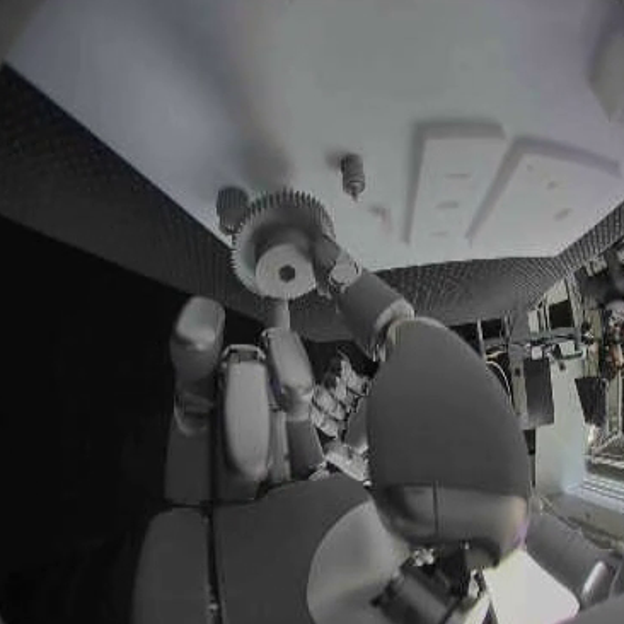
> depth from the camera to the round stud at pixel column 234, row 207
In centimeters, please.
The round stud at pixel column 234, row 207 sits about 14.0 cm away.
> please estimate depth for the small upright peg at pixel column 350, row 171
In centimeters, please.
Looks like 12.6 cm.
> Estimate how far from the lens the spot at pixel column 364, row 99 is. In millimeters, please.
The camera is 94 mm from the spot at pixel column 364, row 99.
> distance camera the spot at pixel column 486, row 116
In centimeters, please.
8.7 cm.
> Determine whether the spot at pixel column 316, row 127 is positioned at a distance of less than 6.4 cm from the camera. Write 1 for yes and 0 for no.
0
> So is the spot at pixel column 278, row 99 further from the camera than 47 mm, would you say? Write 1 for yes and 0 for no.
1
